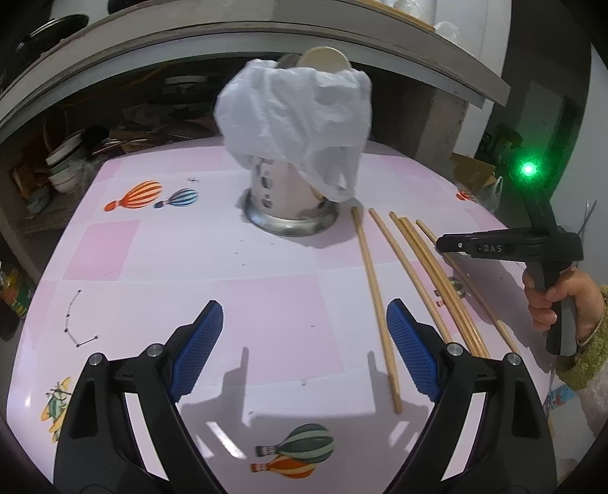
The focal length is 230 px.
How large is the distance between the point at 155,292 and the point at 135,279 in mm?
31

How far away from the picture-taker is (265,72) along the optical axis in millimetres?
145

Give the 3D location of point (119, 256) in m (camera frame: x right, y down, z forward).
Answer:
(-0.201, 0.016, 0.193)

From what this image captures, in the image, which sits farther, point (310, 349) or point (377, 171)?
point (377, 171)

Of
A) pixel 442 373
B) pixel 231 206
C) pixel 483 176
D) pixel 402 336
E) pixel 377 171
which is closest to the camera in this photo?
pixel 442 373

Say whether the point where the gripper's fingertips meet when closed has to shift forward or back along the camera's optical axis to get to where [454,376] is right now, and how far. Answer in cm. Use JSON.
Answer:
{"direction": "back", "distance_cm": 7.6}

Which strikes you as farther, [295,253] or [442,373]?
[295,253]

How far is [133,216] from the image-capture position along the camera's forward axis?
0.238 metres

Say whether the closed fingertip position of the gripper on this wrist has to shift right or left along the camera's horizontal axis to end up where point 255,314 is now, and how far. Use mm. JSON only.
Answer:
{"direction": "left", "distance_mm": 40}

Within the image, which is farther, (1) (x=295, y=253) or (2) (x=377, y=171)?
(2) (x=377, y=171)

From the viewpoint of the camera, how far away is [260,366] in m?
0.147

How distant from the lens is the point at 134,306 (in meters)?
0.160

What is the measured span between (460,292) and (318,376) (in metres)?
0.183

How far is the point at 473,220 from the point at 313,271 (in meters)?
0.316

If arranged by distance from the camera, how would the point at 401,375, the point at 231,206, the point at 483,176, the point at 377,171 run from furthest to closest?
the point at 483,176 > the point at 377,171 > the point at 231,206 > the point at 401,375

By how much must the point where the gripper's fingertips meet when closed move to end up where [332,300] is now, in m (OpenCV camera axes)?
(0.023, 0.016, 0.067)

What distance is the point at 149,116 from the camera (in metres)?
0.527

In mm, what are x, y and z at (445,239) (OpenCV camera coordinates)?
(168, -3, 243)

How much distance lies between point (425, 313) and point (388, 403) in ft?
0.315

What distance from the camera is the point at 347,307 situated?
0.193 meters

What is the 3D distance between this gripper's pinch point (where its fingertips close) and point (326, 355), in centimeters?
6.1

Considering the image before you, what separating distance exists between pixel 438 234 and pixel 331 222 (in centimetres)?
15.5

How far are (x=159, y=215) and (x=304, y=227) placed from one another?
0.179m

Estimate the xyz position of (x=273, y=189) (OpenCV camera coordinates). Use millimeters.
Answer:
(-31, -51, 224)

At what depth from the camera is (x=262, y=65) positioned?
172 millimetres

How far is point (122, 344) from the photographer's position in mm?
132

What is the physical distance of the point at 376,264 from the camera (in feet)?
0.767
